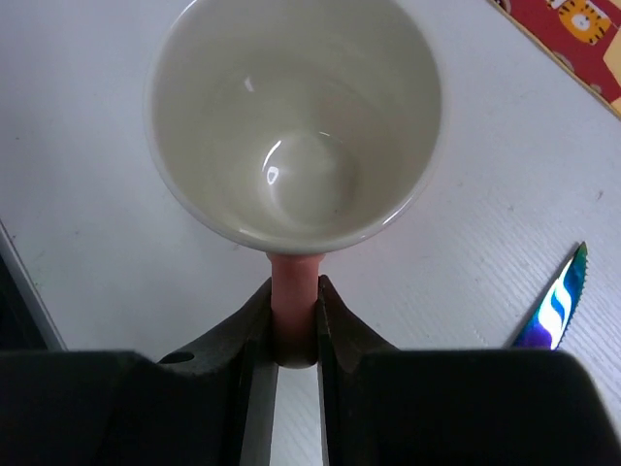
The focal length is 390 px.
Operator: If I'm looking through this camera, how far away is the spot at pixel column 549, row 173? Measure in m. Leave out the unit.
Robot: 0.184
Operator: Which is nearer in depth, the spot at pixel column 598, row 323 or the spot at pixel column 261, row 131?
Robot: spot at pixel column 261, row 131
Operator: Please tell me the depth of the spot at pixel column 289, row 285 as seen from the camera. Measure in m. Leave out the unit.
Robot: 0.115
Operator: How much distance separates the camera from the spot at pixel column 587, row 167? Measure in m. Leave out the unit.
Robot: 0.181
